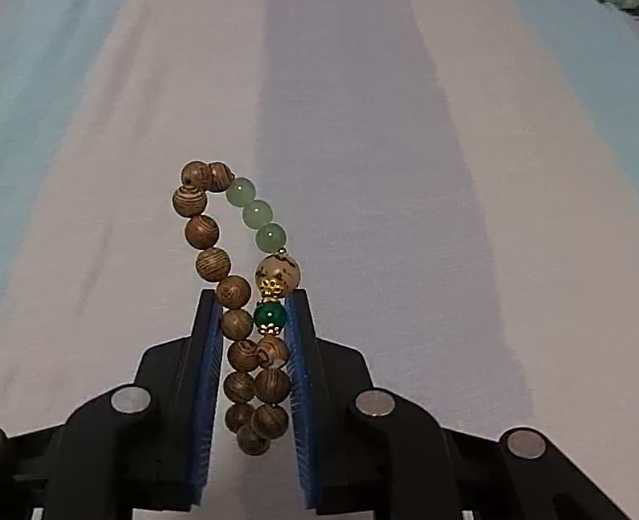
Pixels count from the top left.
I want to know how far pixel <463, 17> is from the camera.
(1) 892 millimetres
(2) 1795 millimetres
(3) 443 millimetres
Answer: (3)
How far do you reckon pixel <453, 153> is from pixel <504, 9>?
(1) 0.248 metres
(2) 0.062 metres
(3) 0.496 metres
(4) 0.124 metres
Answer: (1)
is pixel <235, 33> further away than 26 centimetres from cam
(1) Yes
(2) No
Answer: (1)
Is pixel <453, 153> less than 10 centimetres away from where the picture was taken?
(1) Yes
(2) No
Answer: (2)
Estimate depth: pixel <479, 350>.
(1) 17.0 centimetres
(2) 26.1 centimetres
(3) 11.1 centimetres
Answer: (2)
